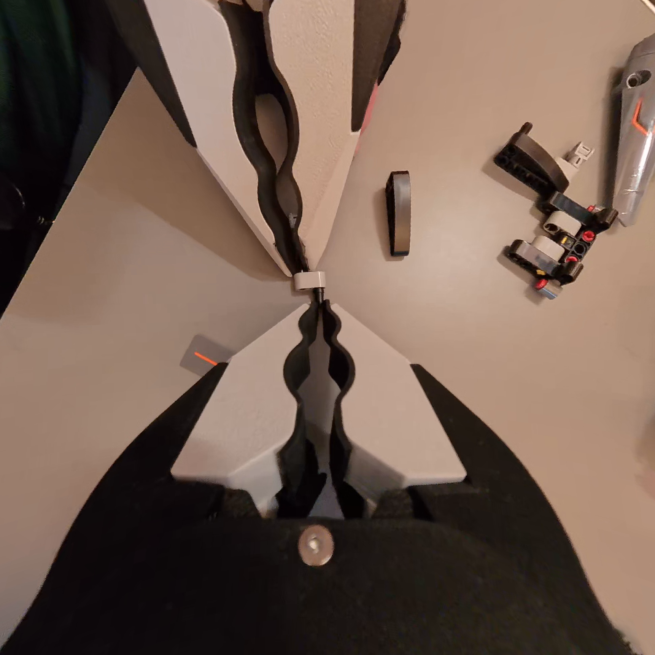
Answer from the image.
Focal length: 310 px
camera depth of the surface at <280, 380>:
8.6 centimetres.
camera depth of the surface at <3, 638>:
13.2 centimetres.
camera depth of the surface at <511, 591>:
4.5 centimetres.
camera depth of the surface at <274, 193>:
13.4 centimetres.
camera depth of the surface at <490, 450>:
7.0 centimetres.
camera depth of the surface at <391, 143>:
16.7 centimetres.
